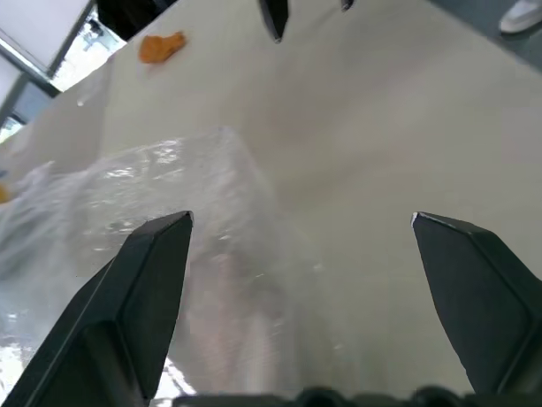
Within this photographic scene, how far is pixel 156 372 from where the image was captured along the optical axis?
73 millimetres

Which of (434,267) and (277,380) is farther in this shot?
(277,380)

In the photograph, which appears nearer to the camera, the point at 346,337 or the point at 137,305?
the point at 137,305

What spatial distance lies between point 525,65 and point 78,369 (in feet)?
0.740

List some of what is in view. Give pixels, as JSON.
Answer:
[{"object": "bag", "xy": [224, 197]}]

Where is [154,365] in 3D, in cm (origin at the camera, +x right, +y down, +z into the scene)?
(-2.4, 3.4, 7.2)

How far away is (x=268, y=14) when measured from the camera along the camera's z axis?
0.758ft

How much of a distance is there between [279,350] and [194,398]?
0.112 metres

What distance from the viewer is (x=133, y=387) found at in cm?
6.6

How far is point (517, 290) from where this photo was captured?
0.206 ft

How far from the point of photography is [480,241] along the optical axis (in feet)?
0.242

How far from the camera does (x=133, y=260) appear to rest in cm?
6.9

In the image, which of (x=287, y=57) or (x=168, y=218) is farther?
(x=287, y=57)

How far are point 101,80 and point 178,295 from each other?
54.3cm

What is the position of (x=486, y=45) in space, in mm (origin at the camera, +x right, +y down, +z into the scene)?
(123, -90, 195)

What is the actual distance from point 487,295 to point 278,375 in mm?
105

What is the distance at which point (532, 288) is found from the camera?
6.3cm

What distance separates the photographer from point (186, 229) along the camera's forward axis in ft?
0.314
